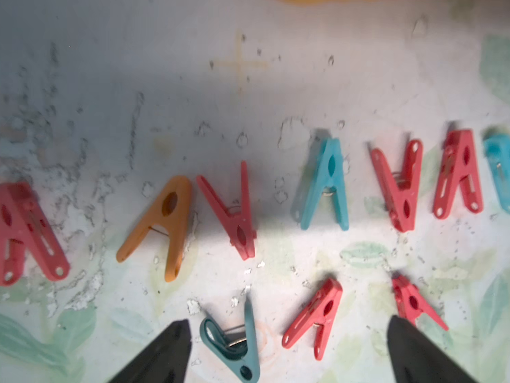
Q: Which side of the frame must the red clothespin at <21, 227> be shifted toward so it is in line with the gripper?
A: Right
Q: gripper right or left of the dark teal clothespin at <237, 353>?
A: Right
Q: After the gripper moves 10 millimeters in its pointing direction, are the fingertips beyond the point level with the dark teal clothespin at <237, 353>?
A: No
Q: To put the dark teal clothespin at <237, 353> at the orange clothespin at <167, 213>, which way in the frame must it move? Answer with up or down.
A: Up
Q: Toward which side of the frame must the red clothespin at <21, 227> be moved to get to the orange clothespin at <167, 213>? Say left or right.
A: Right
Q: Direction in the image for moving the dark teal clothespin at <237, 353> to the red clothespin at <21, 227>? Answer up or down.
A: Up
